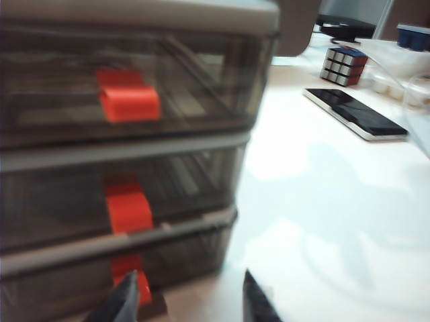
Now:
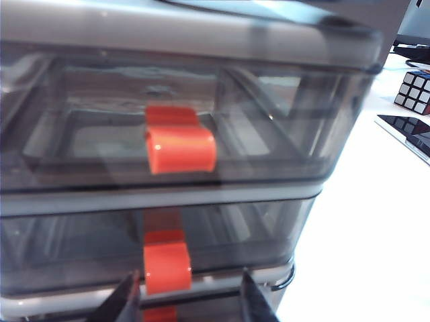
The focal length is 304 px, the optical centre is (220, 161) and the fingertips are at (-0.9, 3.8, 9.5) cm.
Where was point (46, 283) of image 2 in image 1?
[15, 241]
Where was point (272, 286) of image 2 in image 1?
[220, 226]
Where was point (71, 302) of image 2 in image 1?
[40, 257]
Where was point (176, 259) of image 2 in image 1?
[136, 204]
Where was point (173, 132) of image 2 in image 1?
[124, 88]
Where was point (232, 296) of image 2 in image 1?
[186, 238]
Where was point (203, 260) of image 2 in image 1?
[159, 209]
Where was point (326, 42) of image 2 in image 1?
[238, 13]
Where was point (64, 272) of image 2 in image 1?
[33, 231]
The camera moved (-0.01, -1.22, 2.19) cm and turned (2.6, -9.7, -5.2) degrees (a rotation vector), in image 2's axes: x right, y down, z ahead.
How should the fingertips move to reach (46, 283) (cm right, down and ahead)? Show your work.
In image 1: (15, 241)
Lens distortion: small
Corrected for the turn = (15, 241) rotated by (-2.6, 9.7, 5.2) degrees = (75, 233)
Shift in y = 233 - 283 = -50 px
Pixels from centre = 233 - 161 = 72 px
Depth = (focal length · move down - pixels from centre · move ahead) / shift = (304 · (-1.22) - 72 · 2.19) / (-50) = (-370.88 - 157.68) / (-50) = -528.56 / (-50) = 10.6 cm
Right of the camera = (x - centre x) · depth / focal length = (46 - 220) · 10.6 / 304 = -6.1 cm
Down from the camera = (y - centre y) · depth / focal length = (283 - 161) · 10.6 / 304 = 4.3 cm
From the fingertips = (right, down, depth) - fingertips = (-6.1, 4.3, 10.6) - (-0.9, 3.8, 9.5) = (-5.2, 0.5, 1.1) cm
Is that point where the fingertips would close? no
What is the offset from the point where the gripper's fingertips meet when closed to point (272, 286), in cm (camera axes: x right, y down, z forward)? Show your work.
In image 1: (220, 226)
Lens distortion: small
Corrected for the turn = (220, 226) rotated by (-2.6, 9.7, 5.2) degrees = (265, 244)
Shift in y = 244 - 286 = -42 px
Pixels from centre = 244 - 161 = 83 px
Depth = (focal length · move down - pixels from centre · move ahead) / shift = (304 · (-1.22) - 83 · 2.19) / (-42) = (-370.88 - 181.77) / (-42) = -552.65 / (-42) = 13.2 cm
Right of the camera = (x - centre x) · depth / focal length = (272 - 220) · 13.2 / 304 = 2.3 cm
Down from the camera = (y - centre y) · depth / focal length = (286 - 161) · 13.2 / 304 = 5.4 cm
From the fingertips = (right, down, depth) - fingertips = (2.3, 5.4, 13.2) - (-0.9, 3.8, 9.5) = (3.2, 1.6, 3.7) cm
Is that point where the fingertips would close? no
